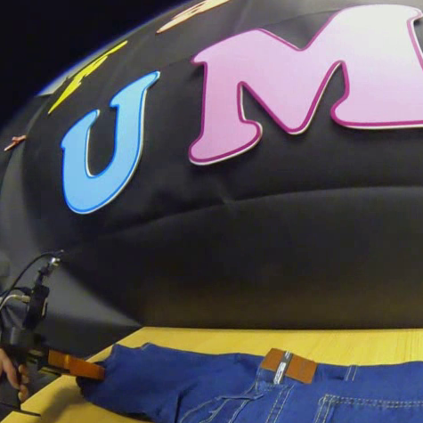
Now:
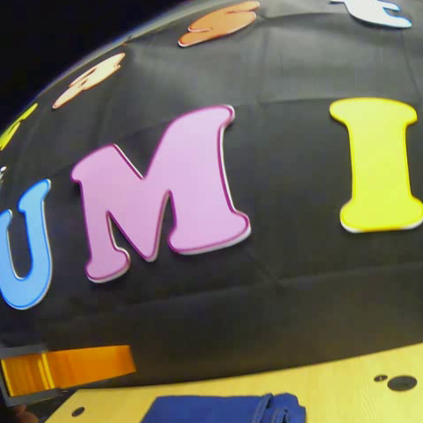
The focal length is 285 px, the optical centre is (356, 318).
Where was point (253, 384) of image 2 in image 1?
[401, 341]
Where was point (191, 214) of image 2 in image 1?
[372, 86]
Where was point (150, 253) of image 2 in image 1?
[298, 124]
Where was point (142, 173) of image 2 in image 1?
[301, 45]
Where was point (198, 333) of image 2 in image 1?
[345, 250]
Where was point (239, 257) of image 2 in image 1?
out of view
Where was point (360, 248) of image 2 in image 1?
out of view
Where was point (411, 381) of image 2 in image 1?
out of view
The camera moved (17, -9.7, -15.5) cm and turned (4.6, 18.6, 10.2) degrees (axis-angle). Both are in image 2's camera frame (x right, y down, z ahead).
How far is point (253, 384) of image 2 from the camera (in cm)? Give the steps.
In image 1: (401, 341)
Lens distortion: too large to triangulate
Estimated depth ≈ 58.5 cm
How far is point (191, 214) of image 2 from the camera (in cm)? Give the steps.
In image 1: (372, 86)
Lens distortion: too large to triangulate
Estimated depth ≈ 40.9 cm
